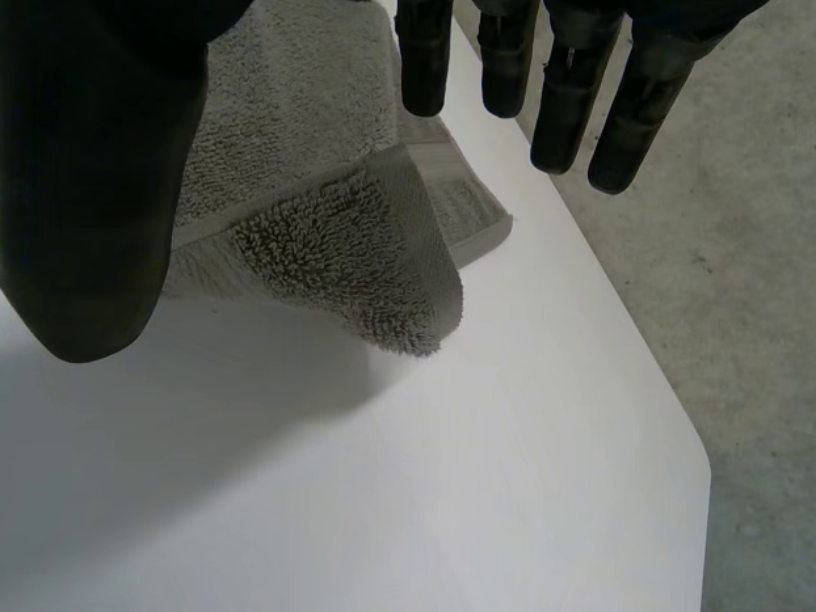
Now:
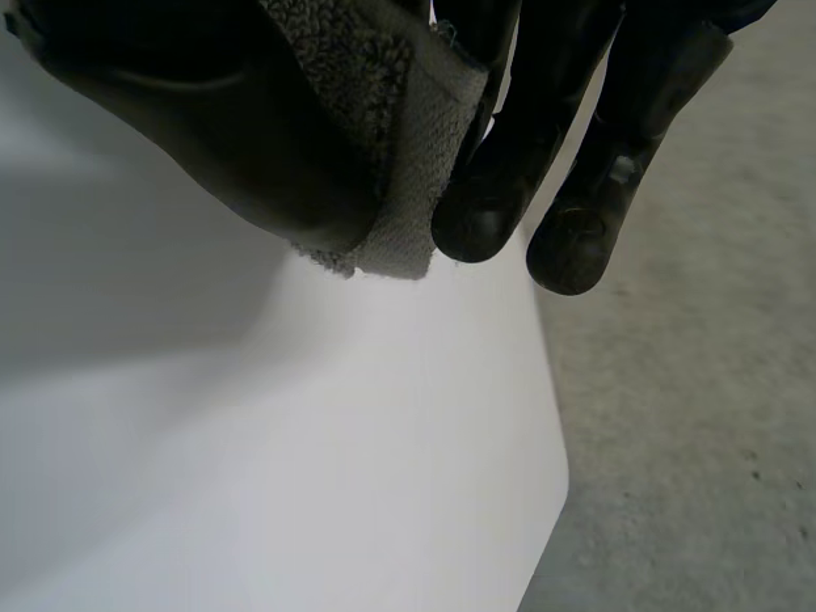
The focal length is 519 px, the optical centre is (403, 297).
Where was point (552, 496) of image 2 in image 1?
[697, 474]
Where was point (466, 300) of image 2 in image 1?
[558, 315]
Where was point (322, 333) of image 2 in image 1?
[459, 387]
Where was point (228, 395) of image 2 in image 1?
[412, 461]
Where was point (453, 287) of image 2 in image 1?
[543, 308]
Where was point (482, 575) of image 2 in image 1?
[657, 567]
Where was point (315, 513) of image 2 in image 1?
[504, 542]
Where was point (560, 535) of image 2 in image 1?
[717, 511]
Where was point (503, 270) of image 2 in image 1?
[578, 274]
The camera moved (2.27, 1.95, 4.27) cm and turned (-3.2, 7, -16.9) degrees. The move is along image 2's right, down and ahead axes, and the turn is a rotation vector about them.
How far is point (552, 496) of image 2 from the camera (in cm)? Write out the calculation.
Same point in image 1: (697, 474)
Lens distortion: small
Without the rotation = (697, 474) rotated by (3.2, -7, 16.9) degrees = (560, 497)
Shift in x = 560 - 552 = 8 px, too small to triangulate
Depth ≈ 59.6 cm
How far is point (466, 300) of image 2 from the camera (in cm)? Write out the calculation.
Same point in image 1: (558, 315)
Lens distortion: small
Without the rotation = (558, 315) rotated by (3.2, -7, 16.9) degrees = (484, 320)
Shift in y = 320 - 300 = 20 px
Pixels from centre = 320 - 297 = 23 px
Depth = (focal length × move down - pixels from centre × move ahead) / shift = (519 × 1.95 - 23 × 4.27) / 20 = (1012.05 - 98.21) / 20 = 913.84 / 20 = 45.7 cm
